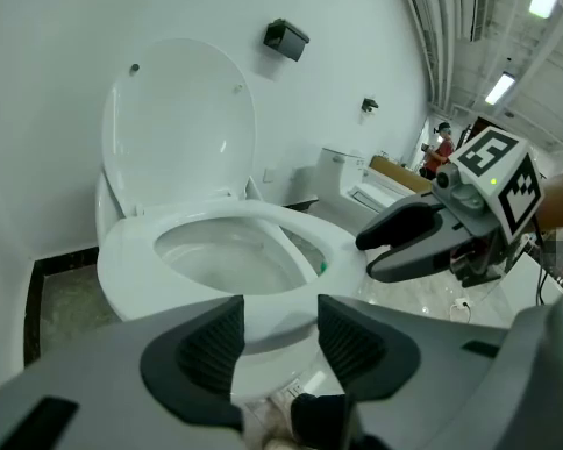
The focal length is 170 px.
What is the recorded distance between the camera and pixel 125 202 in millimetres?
300

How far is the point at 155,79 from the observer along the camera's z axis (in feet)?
0.815

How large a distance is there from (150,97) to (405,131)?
12.787 feet

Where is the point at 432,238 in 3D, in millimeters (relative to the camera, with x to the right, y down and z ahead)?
(135, 15, 130)

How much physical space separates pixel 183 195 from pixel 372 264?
1.417 feet

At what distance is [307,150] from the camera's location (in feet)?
3.840

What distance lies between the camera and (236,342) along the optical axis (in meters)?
0.087

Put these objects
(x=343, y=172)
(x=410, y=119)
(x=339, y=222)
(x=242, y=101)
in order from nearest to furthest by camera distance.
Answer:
1. (x=242, y=101)
2. (x=343, y=172)
3. (x=339, y=222)
4. (x=410, y=119)

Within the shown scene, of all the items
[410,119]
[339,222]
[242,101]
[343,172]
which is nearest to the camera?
[242,101]

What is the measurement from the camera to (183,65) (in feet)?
0.889

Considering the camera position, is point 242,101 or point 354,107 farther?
point 354,107

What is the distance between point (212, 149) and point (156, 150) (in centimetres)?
13.9

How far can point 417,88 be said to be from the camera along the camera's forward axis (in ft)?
6.769

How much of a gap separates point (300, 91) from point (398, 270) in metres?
1.052

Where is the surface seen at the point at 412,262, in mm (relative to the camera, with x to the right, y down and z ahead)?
(113, 34, 131)

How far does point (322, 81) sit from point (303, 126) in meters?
0.317

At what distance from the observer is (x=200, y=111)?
1.154 ft

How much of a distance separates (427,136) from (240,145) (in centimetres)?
710.3

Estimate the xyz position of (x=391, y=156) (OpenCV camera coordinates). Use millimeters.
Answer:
(2021, -1233, 2760)

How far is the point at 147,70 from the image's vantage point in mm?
226

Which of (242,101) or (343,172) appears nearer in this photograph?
(242,101)

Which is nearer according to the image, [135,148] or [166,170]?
[135,148]

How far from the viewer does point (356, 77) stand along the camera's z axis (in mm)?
1034
